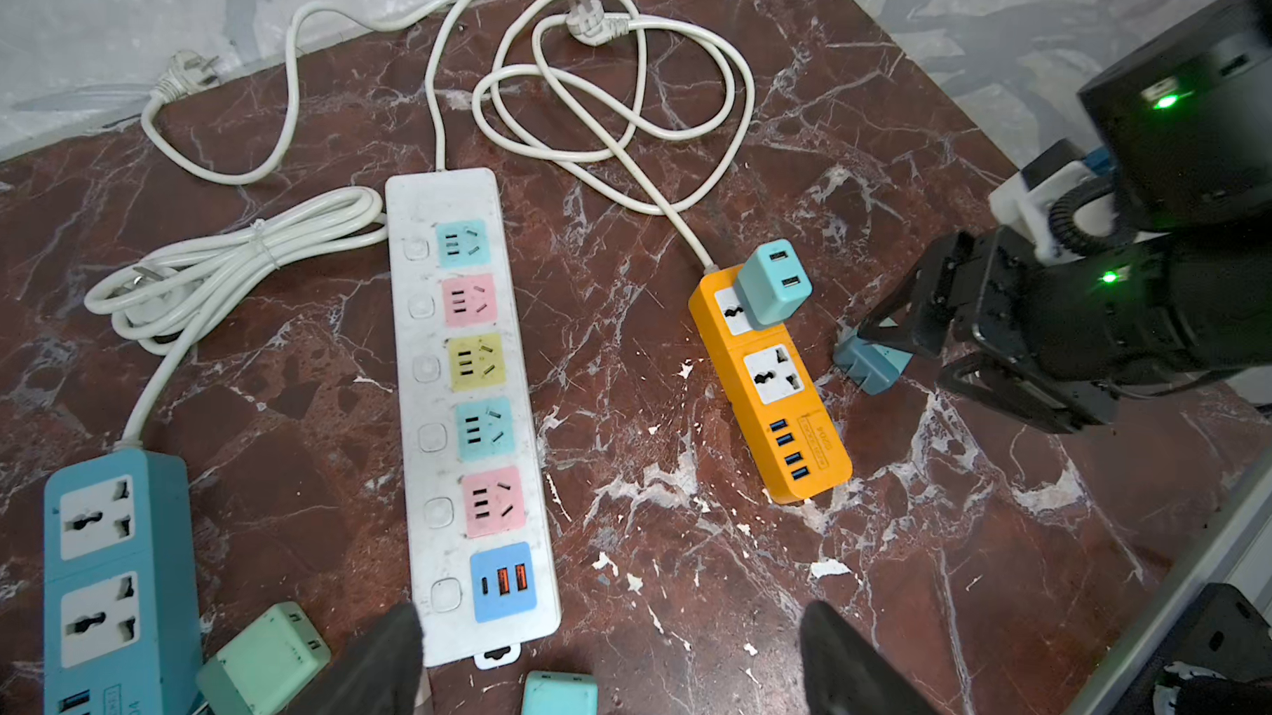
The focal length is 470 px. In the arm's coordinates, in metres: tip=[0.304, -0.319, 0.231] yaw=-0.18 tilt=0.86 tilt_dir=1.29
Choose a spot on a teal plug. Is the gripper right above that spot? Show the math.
Teal plug: pixel (775, 285)
Going straight down, the gripper lands at: (566, 588)
Offset right in the picture ~ 0.123 m
Offset up in the picture ~ 0.165 m
Picture right, in the arm's axes = (cos(yaw), sin(yaw)) = (cos(-0.18), sin(-0.18)) = (0.984, -0.179)
Picture up, in the arm's axes = (-sin(yaw), cos(yaw)) = (0.179, 0.984)
Move = offset right * picture right + offset up * picture up = 0.123 * (0.984, -0.179) + 0.165 * (0.179, 0.984) = (0.151, 0.140) m
Goal = tip + move = (0.304, -0.319) + (0.151, 0.140) = (0.455, -0.179) m
Length of the move = sqrt(0.151**2 + 0.140**2) = 0.206 m
Lined up (within 0.02 m)? 0.206 >= 0.02, so no
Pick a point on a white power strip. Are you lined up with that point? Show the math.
White power strip: pixel (481, 554)
Going straight down, the gripper lands at: (566, 588)
Offset right in the picture ~ -0.050 m
Offset up in the picture ~ 0.018 m
Picture right, in the arm's axes = (cos(yaw), sin(yaw)) = (cos(-0.18), sin(-0.18)) = (0.984, -0.179)
Picture up, in the arm's axes = (-sin(yaw), cos(yaw)) = (0.179, 0.984)
Move = offset right * picture right + offset up * picture up = -0.050 * (0.984, -0.179) + 0.018 * (0.179, 0.984) = (-0.046, 0.027) m
Goal = tip + move = (0.304, -0.319) + (-0.046, 0.027) = (0.258, -0.292) m
Length of the move = sqrt((-0.046)**2 + 0.027**2) = 0.053 m
Lined up (within 0.02 m)? 0.053 >= 0.02, so no
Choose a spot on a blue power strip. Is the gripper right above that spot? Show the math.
Blue power strip: pixel (120, 592)
Going straight down, the gripper lands at: (566, 588)
Offset right in the picture ~ -0.235 m
Offset up in the picture ~ 0.001 m
Picture right, in the arm's axes = (cos(yaw), sin(yaw)) = (cos(-0.18), sin(-0.18)) = (0.984, -0.179)
Picture up, in the arm's axes = (-sin(yaw), cos(yaw)) = (0.179, 0.984)
Move = offset right * picture right + offset up * picture up = -0.235 * (0.984, -0.179) + 0.001 * (0.179, 0.984) = (-0.231, 0.043) m
Goal = tip + move = (0.304, -0.319) + (-0.231, 0.043) = (0.073, -0.276) m
Length of the move = sqrt((-0.231)**2 + 0.043**2) = 0.235 m
Lined up (within 0.02 m)? 0.235 >= 0.02, so no
